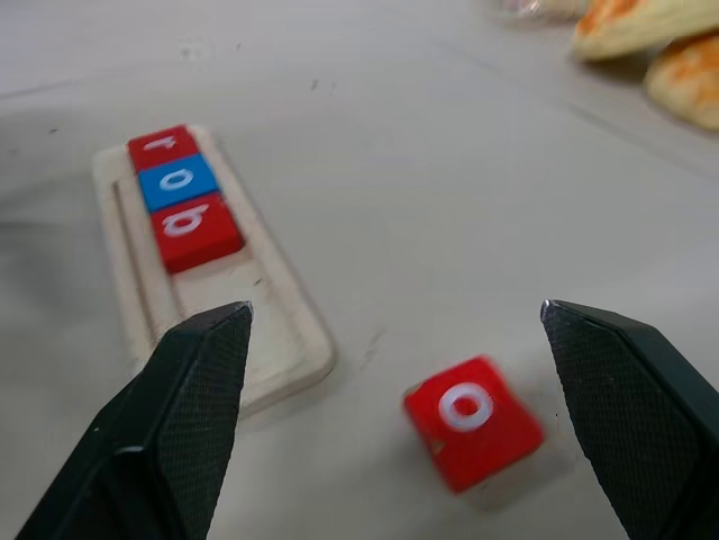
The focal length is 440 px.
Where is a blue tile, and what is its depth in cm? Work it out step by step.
Position in the image: (178, 180)
Edge pixels: (143, 192), (210, 170)
Apparent size = sqrt((210 - 143)**2 + (192 - 170)**2) = 71 px
Real size ~ 3.1 cm
Distance = focal length * real size / apparent size = 440 * 3.1 / 71 = 19.2 cm
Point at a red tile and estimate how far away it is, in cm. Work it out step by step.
Position in the image: (155, 149)
Edge pixels: (130, 157), (191, 137)
Apparent size = sqrt((191 - 130)**2 + (157 - 137)**2) = 64 px
Real size ~ 3.1 cm
Distance = focal length * real size / apparent size = 440 * 3.1 / 64 = 21.3 cm
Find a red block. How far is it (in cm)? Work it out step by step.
Position in the image: (475, 428)
Edge pixels: (446, 370), (500, 468)
Apparent size = sqrt((500 - 446)**2 + (468 - 370)**2) = 112 px
Real size ~ 3.1 cm
Distance = focal length * real size / apparent size = 440 * 3.1 / 112 = 12.2 cm
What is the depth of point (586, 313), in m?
0.086
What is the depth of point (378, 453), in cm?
12.3
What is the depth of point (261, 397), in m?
0.138
